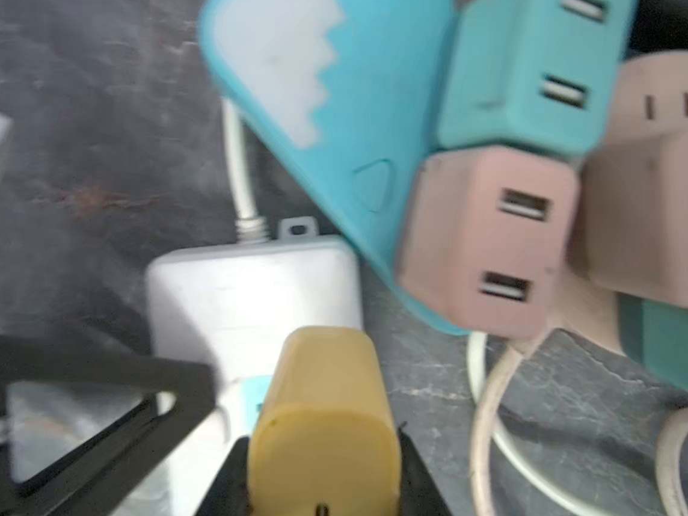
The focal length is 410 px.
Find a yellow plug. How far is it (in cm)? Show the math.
Location: (323, 442)
Edges: (248, 465), (400, 466)
Apparent span = √((400 − 248)² + (466 − 465)²) = 152 px
Physical span ≈ 2.8 cm
Distance from the camera = focal length × physical span / apparent span = 410 × 2.8 / 152 = 7.6 cm
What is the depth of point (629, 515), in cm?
17.5
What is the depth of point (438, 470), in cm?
17.8
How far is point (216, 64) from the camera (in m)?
0.13
